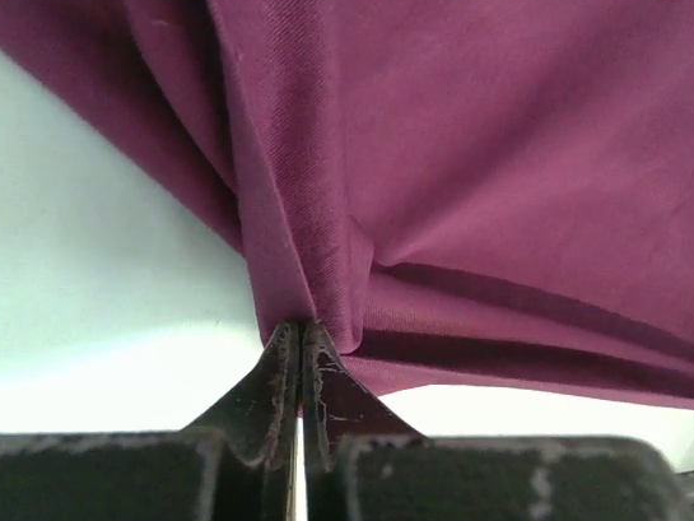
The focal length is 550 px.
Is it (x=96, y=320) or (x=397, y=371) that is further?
(x=397, y=371)

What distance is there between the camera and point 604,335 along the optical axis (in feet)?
0.93

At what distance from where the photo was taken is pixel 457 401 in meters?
0.24

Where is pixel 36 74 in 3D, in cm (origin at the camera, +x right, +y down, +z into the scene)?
(-6.0, -3.6, 10.2)

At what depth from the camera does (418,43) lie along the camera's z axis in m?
0.15

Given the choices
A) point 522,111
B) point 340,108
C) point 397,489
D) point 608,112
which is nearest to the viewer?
point 397,489

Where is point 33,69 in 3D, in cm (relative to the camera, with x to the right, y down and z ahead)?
(-6.0, -3.7, 10.1)

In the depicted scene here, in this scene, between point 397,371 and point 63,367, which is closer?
point 63,367

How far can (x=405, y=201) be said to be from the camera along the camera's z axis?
6.83 inches

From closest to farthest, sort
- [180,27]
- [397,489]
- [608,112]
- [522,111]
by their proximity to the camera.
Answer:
[397,489], [180,27], [522,111], [608,112]

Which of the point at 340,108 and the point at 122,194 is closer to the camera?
the point at 122,194

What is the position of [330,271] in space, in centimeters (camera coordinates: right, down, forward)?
(-0.5, 0.3, 15.1)

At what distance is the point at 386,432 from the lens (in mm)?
79

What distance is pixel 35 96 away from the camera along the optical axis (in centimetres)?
10.3

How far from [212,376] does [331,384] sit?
6.6 cm

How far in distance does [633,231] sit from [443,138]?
137 millimetres

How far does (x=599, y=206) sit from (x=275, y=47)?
168 mm

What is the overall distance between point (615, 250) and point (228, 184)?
19.8cm

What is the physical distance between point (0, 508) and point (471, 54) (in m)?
0.17

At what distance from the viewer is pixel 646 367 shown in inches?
12.34

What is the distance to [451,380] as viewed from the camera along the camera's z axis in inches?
8.26

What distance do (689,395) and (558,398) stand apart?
10.4 cm

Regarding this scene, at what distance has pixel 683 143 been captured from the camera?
25.5 centimetres
